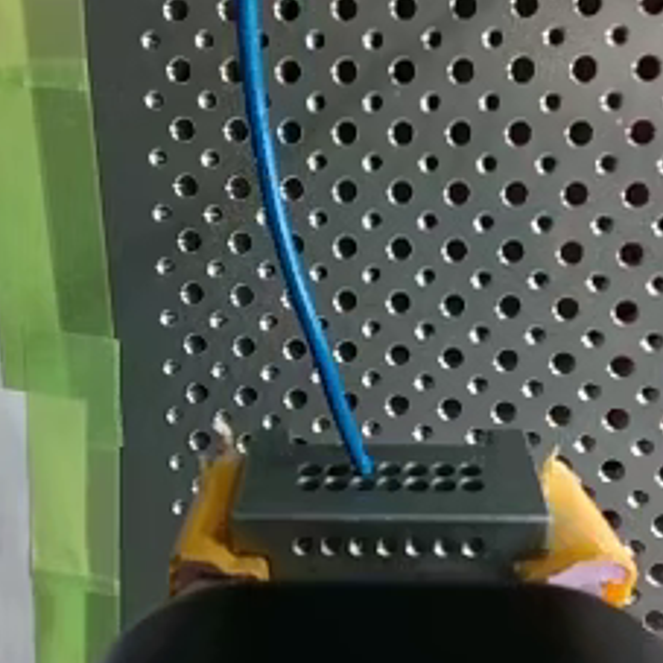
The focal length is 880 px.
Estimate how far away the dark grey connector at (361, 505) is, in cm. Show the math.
True size ≈ 4.0 cm
Edge pixels: (235, 505), (547, 505)
Apparent size = 547 - 235 = 312 px
Depth = focal length · true size / apparent size = 880 · 4.0 / 312 = 11.3 cm
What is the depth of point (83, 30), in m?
0.316
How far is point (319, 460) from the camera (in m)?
0.120
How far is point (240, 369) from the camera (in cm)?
34.0
